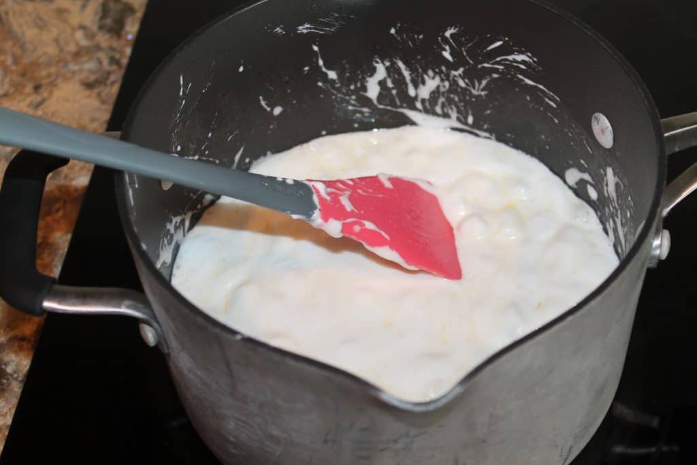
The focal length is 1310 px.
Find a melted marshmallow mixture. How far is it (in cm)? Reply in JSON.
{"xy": [384, 297], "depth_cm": 55.5}
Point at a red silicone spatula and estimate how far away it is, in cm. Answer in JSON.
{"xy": [389, 220], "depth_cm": 55.9}
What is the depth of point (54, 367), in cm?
56.7
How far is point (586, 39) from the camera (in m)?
0.529
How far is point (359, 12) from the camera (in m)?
0.587
